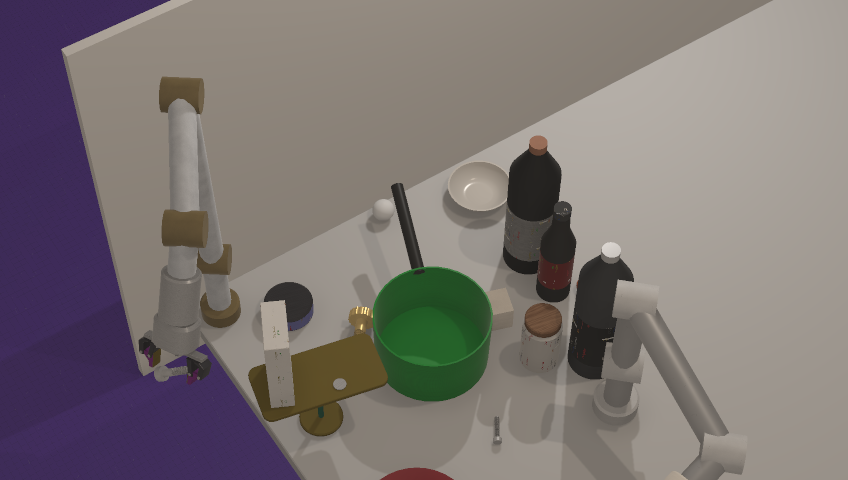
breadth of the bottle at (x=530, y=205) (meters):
0.08
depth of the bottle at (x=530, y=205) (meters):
2.76
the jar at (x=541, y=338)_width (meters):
0.07
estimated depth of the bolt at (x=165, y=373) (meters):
2.40
